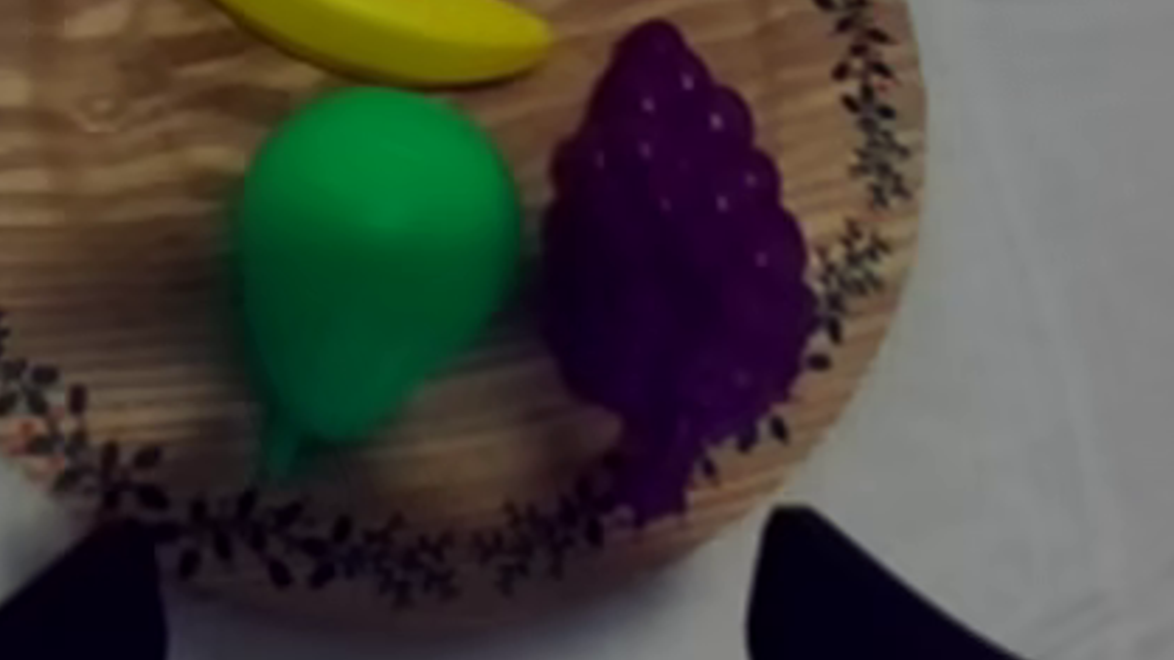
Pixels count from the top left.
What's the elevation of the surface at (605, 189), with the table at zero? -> Its height is 37mm.
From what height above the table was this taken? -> The camera is at 273mm.
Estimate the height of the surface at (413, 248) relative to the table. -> Its height is 49mm.
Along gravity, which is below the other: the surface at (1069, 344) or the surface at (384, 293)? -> The surface at (1069, 344) is lower.
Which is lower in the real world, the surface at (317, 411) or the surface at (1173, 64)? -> It's the surface at (1173, 64).
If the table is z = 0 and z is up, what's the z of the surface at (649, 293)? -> It's 48mm up.
